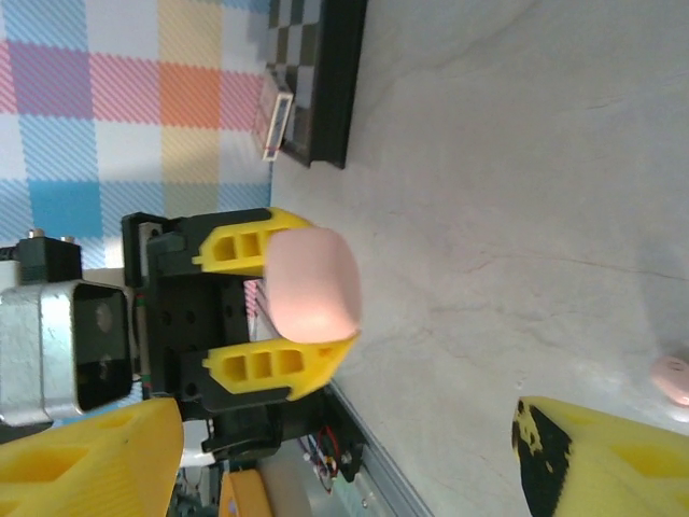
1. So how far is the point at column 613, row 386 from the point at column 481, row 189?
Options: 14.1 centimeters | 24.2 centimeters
14.1 centimeters
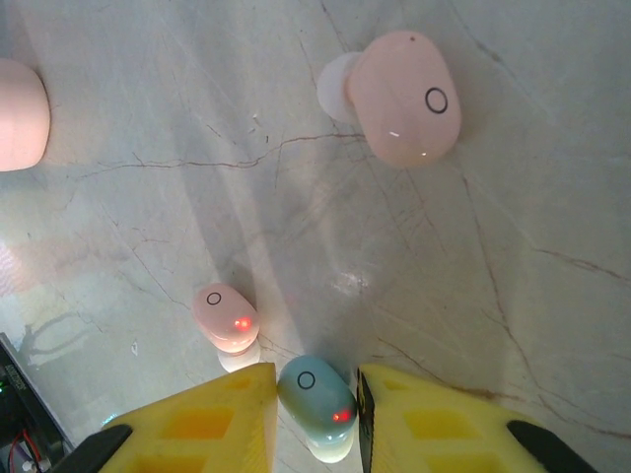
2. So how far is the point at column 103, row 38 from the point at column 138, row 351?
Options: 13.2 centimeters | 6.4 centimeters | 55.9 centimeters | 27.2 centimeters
13.2 centimeters
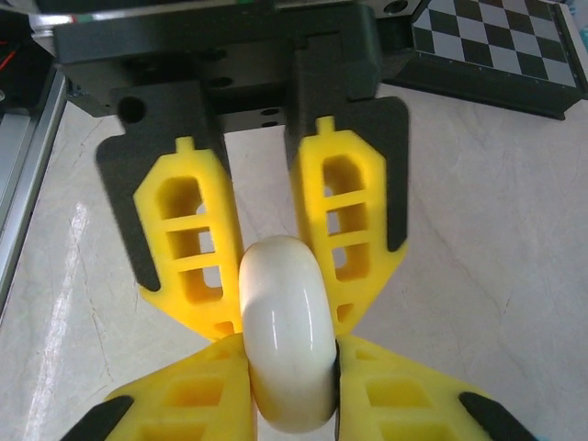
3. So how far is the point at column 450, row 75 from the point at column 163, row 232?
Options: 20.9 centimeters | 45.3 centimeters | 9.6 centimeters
45.3 centimeters
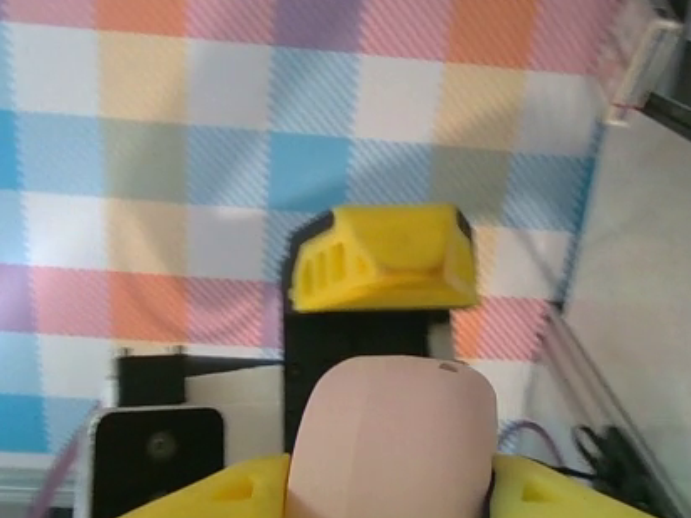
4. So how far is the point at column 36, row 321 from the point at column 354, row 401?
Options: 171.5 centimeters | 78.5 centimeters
78.5 centimeters
